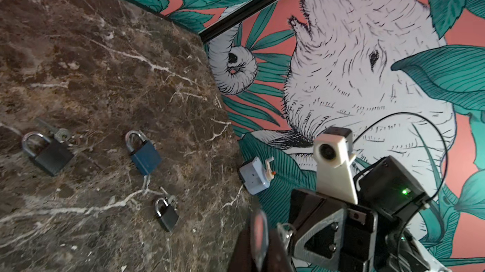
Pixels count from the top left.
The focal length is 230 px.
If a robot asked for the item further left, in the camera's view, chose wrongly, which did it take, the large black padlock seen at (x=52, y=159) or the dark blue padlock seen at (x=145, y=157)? the dark blue padlock
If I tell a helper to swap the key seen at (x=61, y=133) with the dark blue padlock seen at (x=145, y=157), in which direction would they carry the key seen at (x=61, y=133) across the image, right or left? right
